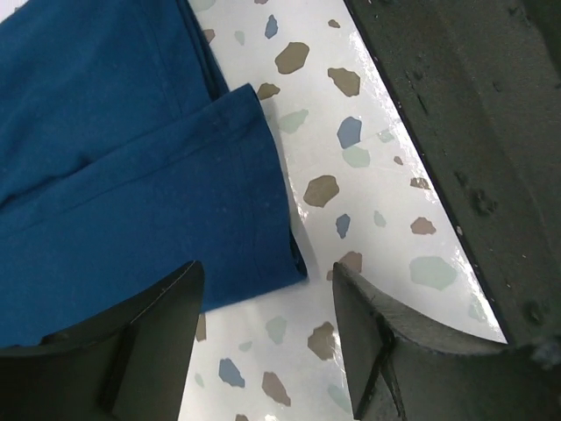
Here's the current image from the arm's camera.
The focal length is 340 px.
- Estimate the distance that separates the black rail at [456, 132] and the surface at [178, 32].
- approx 15.7 centimeters
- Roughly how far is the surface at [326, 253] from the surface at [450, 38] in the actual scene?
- That's roughly 11.7 centimeters.
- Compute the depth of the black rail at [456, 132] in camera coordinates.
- Its depth is about 15.6 centimeters.
